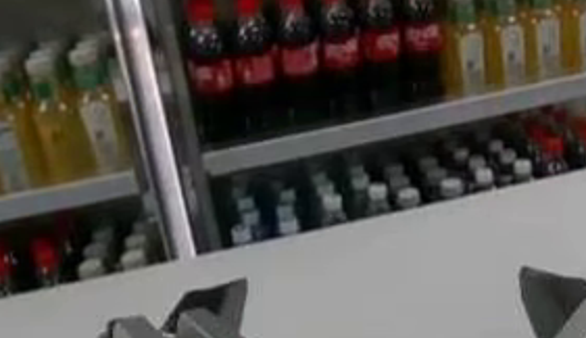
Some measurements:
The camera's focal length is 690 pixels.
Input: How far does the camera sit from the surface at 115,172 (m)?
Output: Around 1.123 metres.
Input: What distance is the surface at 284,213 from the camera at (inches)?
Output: Around 48.1 inches.
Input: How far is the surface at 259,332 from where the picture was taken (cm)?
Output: Around 50.0 centimetres.
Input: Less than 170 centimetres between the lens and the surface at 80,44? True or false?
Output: True.
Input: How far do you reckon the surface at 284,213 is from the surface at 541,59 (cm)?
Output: Around 52.2 centimetres.
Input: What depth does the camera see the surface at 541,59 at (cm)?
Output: Around 115.6 centimetres.
